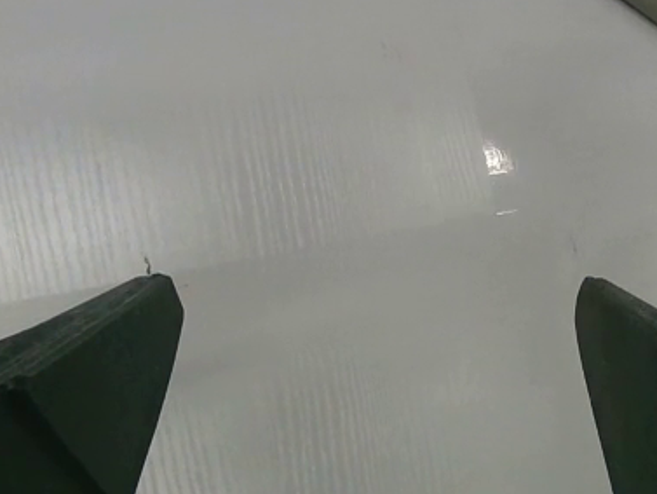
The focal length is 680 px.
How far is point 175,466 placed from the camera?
302 mm

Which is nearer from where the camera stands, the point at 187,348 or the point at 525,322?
the point at 187,348

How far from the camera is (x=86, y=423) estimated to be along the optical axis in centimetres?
11.4

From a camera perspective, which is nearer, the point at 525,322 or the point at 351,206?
the point at 351,206

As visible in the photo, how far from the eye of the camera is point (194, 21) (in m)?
0.321

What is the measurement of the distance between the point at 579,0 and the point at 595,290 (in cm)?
32.8

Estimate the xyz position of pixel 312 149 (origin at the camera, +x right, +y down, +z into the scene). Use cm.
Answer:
(-0.8, -4.8, 33.4)

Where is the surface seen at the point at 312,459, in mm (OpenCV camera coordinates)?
(-7, 98, 322)

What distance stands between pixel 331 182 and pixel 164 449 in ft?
0.464

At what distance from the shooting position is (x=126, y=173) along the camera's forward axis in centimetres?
30.5

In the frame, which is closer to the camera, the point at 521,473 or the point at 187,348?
the point at 187,348

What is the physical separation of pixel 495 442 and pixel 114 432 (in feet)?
0.891

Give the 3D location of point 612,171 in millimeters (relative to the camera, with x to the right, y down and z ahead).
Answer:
(172, -45, 398)

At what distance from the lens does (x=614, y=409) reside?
120 millimetres

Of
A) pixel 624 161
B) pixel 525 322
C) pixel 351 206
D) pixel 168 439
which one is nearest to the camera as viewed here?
pixel 168 439

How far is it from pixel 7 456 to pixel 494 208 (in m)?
0.308

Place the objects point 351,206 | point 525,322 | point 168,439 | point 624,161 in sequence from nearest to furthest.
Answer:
point 168,439
point 351,206
point 525,322
point 624,161

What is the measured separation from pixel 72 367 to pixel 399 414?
0.250 m

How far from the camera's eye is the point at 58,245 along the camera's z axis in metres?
0.294

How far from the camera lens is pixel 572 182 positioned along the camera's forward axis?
38.7 cm

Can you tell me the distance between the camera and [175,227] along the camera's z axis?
310mm

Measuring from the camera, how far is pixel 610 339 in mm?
121

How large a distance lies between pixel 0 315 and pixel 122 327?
0.184 m
